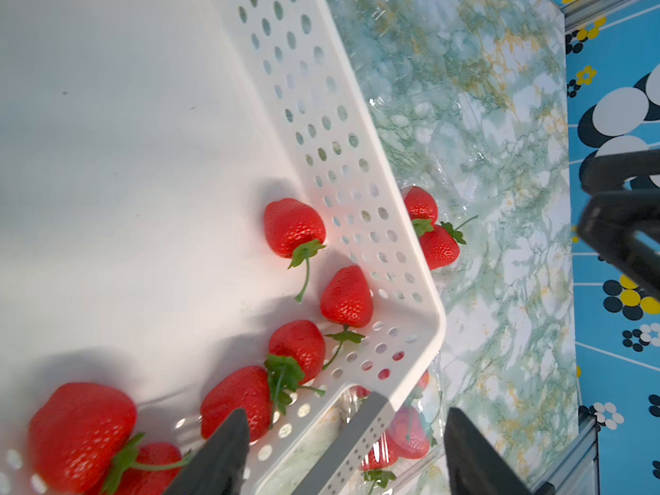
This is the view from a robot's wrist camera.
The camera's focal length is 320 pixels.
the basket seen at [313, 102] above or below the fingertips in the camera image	above
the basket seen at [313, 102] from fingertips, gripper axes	16 millimetres left; 74 millimetres up; 145 millimetres forward
